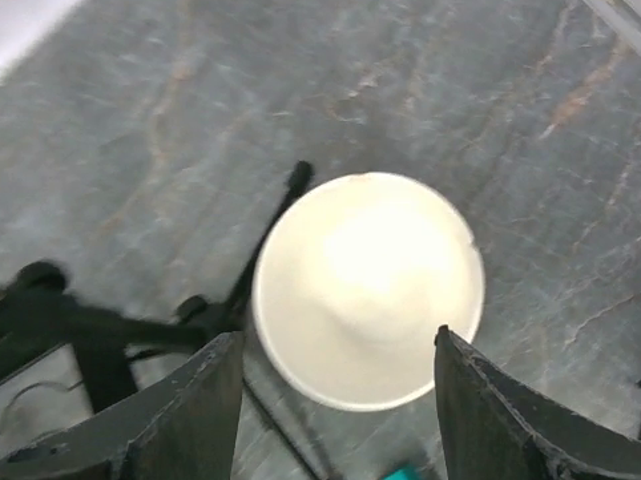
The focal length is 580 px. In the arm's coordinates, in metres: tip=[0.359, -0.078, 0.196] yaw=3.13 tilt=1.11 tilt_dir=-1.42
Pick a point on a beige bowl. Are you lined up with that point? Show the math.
Beige bowl: at (369, 277)
Where the gripper would land if it went straight down: (447, 370)
Gap right in the image ~ -0.043 m
Gap up in the image ~ 0.054 m
Image right, in the arm's axes = (cos(yaw), sin(yaw)) = (cos(3.13), sin(3.13)) = (-1.000, 0.012)
Image up, in the arm's axes = (-sin(yaw), cos(yaw)) = (-0.012, -1.000)
Move = gap right * image right + gap up * image up = -0.043 * (-1.000, 0.012) + 0.054 * (-0.012, -1.000) = (0.042, -0.055) m
Target = tip + move = (0.359, -0.078) + (0.042, -0.055) = (0.401, -0.133) m
Distance to move = sqrt(0.042**2 + (-0.055)**2) = 0.069 m
Lined up (within 0.02 m)? 0.069 >= 0.02, so no
